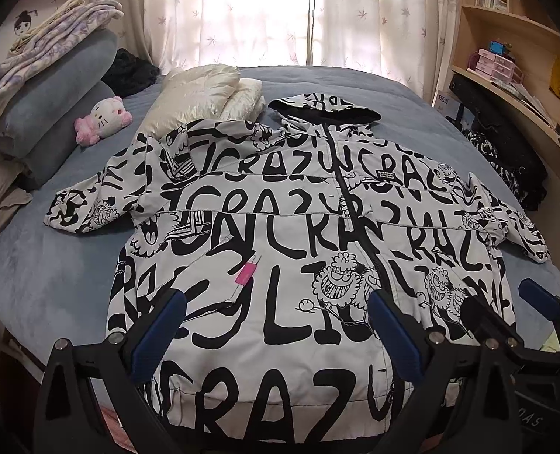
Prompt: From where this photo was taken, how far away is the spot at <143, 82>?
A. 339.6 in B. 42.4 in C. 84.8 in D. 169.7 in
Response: B.

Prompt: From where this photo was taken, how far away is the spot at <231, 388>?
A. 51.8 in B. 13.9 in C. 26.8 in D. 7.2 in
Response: D.

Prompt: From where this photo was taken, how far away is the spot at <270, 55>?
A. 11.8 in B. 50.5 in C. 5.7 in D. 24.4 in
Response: B.

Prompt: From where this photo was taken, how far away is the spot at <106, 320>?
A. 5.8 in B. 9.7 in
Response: B.

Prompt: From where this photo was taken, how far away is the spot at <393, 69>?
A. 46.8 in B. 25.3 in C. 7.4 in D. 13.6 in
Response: A.

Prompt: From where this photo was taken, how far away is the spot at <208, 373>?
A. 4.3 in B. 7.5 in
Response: B.

